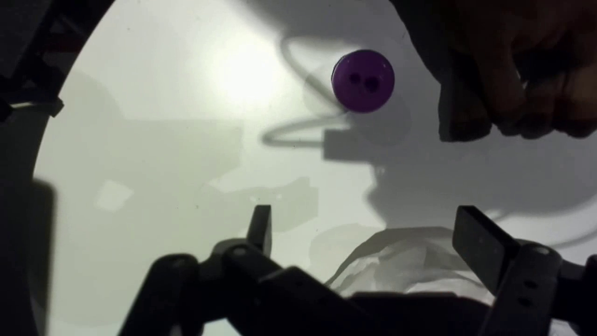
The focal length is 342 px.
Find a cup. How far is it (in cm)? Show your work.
Location: (362, 80)
Opposite edges: (334, 94), (392, 68)
Size in the image = sqrt((392 - 334)^2 + (94 - 68)^2) = 64 px
Real size: about 4.5 cm
Depth = focal length * real size / size in the image = 342 * 4.5 / 64 = 24.0 cm
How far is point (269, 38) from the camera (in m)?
0.299
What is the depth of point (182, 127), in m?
0.330
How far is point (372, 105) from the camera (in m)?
0.258
